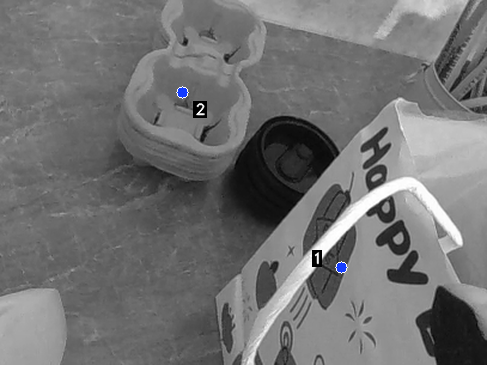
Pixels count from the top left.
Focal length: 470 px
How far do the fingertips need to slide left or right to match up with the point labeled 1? 0.042 m to the right
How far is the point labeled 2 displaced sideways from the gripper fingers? 0.060 m to the left
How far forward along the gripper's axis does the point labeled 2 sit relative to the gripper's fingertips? 0.346 m
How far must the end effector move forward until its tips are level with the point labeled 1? 0.090 m
